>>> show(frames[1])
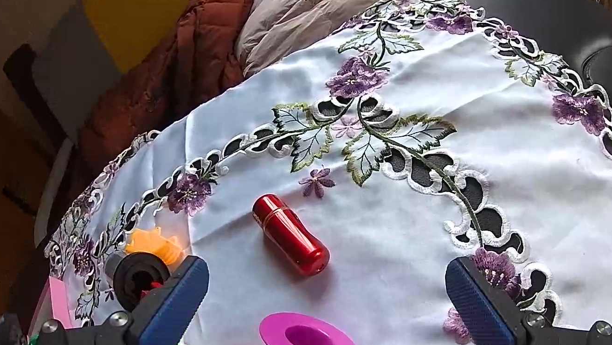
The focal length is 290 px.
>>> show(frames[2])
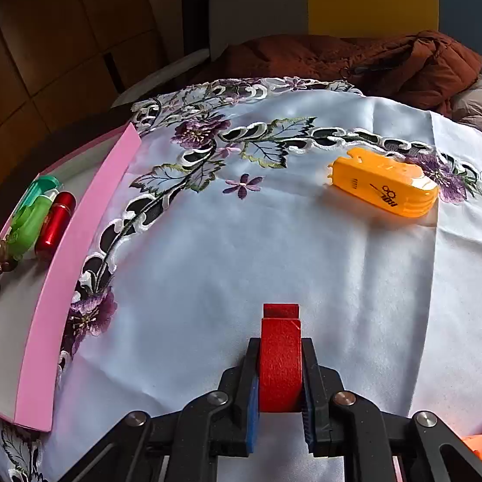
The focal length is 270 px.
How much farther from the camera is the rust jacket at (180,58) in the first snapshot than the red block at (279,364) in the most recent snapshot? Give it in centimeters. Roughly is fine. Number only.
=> 40
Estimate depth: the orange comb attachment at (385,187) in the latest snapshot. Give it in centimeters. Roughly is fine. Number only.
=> 15
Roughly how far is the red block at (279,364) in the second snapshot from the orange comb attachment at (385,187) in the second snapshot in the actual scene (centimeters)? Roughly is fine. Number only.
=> 12
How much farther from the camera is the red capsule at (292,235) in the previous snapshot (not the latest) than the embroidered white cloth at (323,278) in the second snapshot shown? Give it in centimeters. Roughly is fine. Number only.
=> 5
